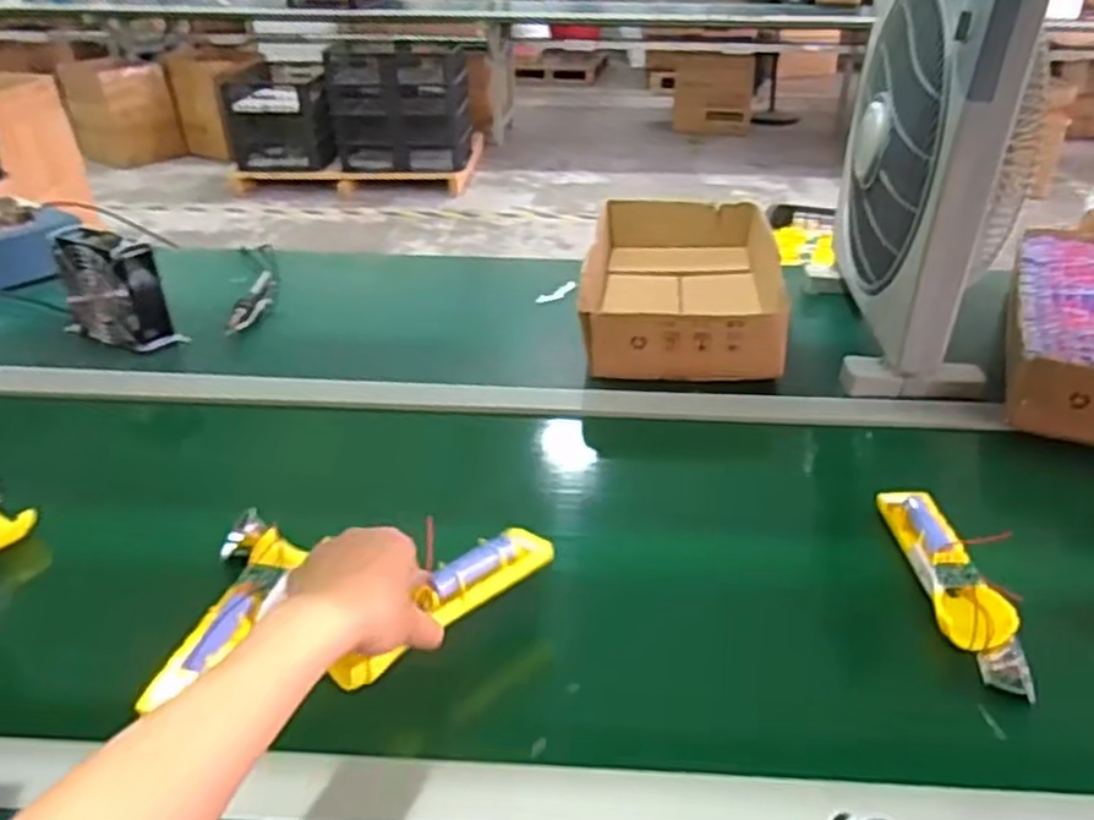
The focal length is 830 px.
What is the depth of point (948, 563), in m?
0.64
